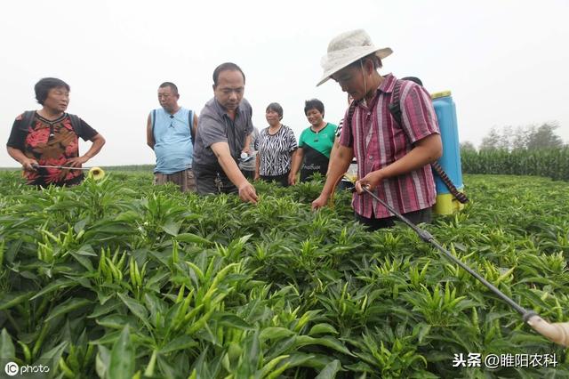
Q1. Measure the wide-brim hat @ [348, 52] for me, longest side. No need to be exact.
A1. 0.3 m

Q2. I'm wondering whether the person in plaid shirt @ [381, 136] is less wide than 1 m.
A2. Yes

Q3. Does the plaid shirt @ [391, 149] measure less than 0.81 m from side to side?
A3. Yes

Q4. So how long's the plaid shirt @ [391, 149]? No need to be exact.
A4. 0.7 m

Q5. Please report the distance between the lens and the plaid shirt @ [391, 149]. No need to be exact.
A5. 1.9 m

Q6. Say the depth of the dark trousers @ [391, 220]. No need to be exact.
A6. 1.9 m

